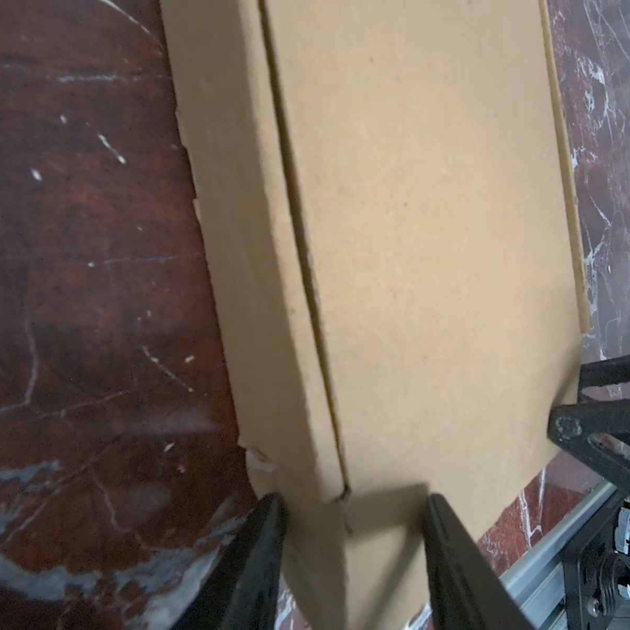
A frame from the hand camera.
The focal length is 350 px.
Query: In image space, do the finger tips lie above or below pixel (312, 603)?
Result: above
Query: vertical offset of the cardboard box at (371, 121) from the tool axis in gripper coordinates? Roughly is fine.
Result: up: 9cm
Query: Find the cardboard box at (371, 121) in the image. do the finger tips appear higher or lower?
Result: lower
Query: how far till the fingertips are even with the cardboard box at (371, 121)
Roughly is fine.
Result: approximately 4cm
